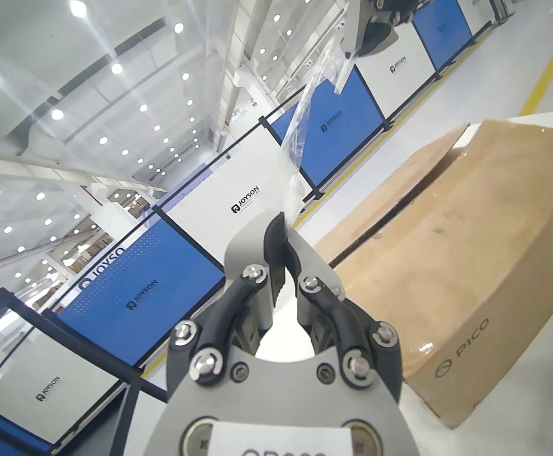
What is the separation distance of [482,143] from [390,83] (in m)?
3.218

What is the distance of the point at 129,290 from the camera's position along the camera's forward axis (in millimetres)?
2041

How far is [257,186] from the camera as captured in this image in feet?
7.575

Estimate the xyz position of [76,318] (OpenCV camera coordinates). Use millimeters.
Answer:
(-2043, 896, 1911)

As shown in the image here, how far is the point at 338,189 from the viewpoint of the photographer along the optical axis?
7.802 ft

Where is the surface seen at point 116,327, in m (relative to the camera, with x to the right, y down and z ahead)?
(-1.721, 1.036, 2.043)

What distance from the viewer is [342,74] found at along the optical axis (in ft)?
0.699

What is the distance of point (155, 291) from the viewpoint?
2118 millimetres

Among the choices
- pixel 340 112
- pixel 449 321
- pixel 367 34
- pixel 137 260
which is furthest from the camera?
pixel 340 112

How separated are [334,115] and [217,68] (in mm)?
8443

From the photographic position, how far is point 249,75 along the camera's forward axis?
326.64 inches

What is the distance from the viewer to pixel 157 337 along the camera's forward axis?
218.7 cm

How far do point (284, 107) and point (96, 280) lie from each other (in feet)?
8.695

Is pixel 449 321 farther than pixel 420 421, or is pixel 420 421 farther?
pixel 420 421

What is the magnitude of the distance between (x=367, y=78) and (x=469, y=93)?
3.761 ft

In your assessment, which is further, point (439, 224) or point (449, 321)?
point (439, 224)

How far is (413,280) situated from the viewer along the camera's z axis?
186mm

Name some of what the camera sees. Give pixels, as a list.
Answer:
- tape (298, 141)
